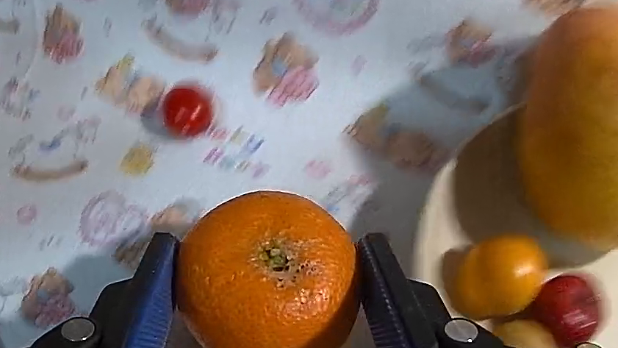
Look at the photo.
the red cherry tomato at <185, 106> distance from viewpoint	19.4 centimeters
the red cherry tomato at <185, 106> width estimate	2.2 centimeters
